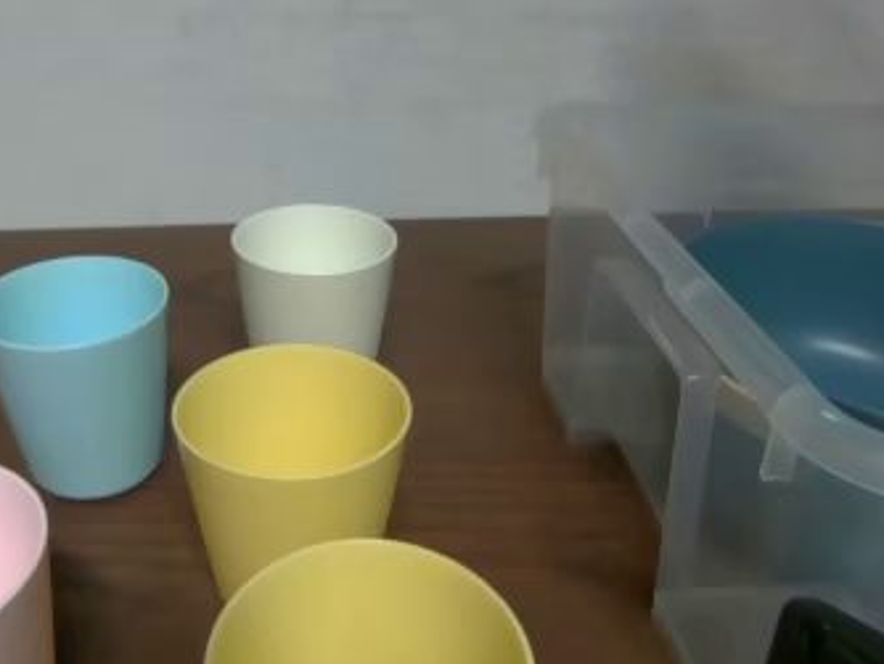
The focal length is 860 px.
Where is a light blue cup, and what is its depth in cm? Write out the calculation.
Pixel: (72, 316)
Endpoints: (70, 257), (70, 496)
Apparent size = 496 - 257 = 239 px
True size ≈ 9.9 cm
Depth = focal length · true size / apparent size = 860 · 9.9 / 239 = 35.6 cm
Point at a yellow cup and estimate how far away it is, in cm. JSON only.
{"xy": [289, 414], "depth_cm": 31.8}
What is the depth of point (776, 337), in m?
0.393
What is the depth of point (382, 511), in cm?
28.8
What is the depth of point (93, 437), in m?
0.339
